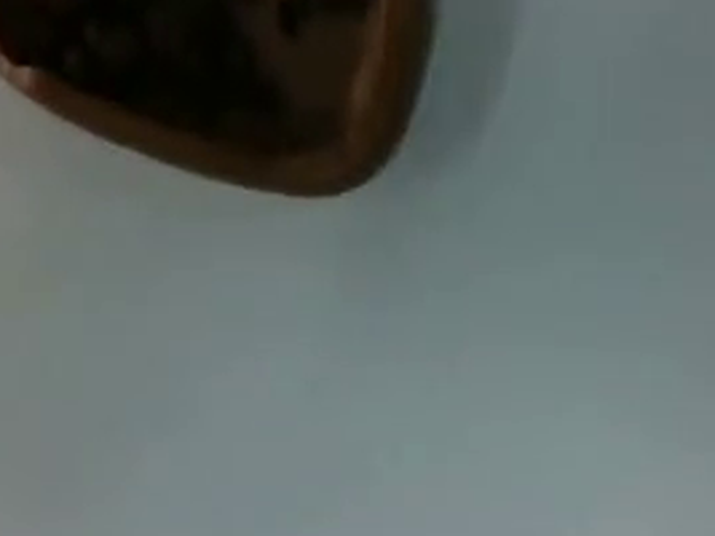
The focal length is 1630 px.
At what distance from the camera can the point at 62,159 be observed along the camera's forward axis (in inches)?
14.01

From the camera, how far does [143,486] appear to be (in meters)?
0.353

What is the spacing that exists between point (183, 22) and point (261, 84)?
0.020 metres

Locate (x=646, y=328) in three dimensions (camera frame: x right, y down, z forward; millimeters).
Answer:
(59, 12, 333)

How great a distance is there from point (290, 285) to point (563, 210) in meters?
0.060

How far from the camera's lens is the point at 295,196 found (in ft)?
1.085

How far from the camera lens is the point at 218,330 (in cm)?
35.0

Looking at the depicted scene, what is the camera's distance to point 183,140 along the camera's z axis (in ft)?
1.086

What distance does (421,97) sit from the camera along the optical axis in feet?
1.122

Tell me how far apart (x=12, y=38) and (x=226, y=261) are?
0.064m

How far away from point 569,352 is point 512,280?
0.74 inches

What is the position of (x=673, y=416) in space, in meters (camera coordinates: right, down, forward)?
(0.064, 0.030, 0.333)

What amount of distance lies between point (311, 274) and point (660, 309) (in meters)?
0.073

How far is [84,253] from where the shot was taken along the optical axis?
1.166ft

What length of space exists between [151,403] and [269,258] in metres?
0.041

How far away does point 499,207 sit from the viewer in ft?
1.111

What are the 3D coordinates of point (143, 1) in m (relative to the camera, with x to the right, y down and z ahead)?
(-0.045, -0.055, 0.344)

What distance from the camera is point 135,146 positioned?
13.11 inches
